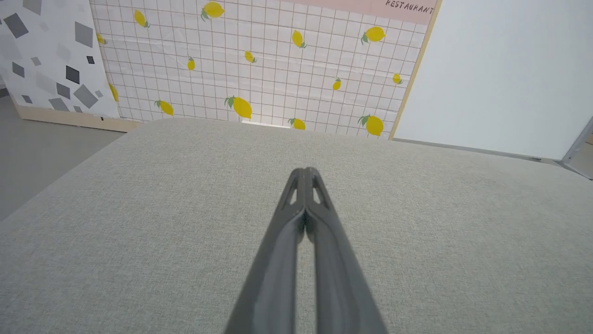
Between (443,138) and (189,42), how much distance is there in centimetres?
126.1

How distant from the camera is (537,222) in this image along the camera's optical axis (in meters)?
0.306

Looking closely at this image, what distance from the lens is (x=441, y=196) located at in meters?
0.332

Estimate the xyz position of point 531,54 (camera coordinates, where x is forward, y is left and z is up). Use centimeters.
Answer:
(93.2, -103.3, 45.1)

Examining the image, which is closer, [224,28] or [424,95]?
[224,28]

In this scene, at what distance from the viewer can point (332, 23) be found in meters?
0.800

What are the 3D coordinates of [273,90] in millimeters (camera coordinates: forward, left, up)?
(933, 93, 279)

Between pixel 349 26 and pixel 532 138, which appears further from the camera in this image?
pixel 532 138

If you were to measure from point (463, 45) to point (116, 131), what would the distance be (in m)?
1.632

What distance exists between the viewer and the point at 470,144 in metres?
1.180

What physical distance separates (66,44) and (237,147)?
3.453ft

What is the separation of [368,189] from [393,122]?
0.758 m

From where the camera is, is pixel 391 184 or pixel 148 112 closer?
pixel 391 184

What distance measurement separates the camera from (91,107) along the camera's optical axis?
3.331 feet

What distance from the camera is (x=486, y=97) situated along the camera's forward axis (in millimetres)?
1042

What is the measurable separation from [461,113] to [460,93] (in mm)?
109

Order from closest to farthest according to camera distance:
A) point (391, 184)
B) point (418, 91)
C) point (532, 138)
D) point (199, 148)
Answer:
point (391, 184)
point (199, 148)
point (418, 91)
point (532, 138)

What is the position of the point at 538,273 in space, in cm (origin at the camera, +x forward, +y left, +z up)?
(23.8, -27.6, -13.2)

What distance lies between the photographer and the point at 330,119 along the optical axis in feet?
3.245

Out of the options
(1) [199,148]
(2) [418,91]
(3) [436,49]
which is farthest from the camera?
(2) [418,91]

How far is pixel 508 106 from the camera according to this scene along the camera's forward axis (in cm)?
106.3

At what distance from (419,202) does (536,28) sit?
3.837 ft

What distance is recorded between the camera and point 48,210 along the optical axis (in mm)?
251
